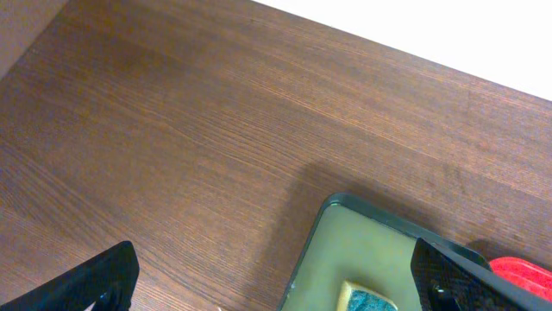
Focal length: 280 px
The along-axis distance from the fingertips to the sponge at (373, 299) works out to 13.0 cm.
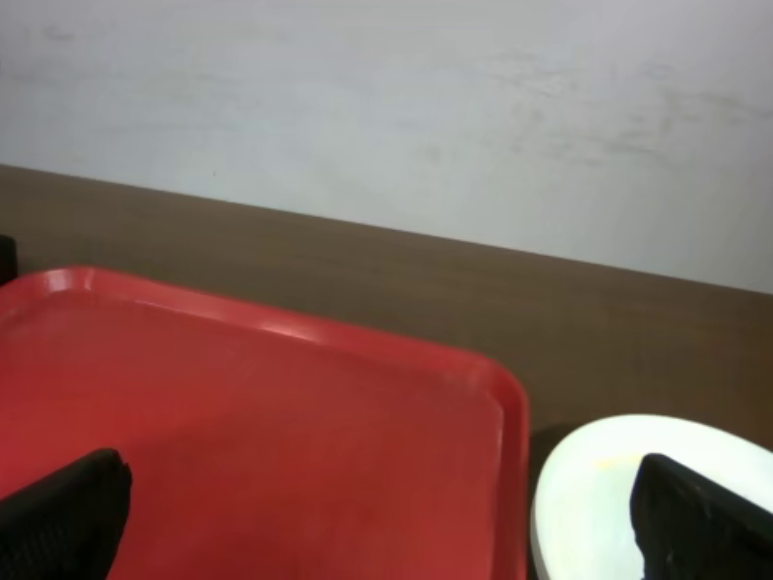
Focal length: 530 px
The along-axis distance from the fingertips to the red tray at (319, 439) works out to 18.5 cm.
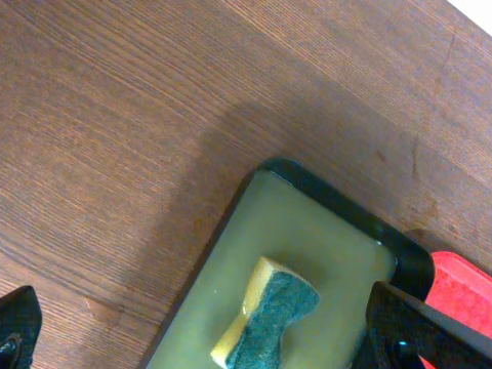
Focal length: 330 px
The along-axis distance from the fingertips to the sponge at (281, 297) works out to 13.3 cm.
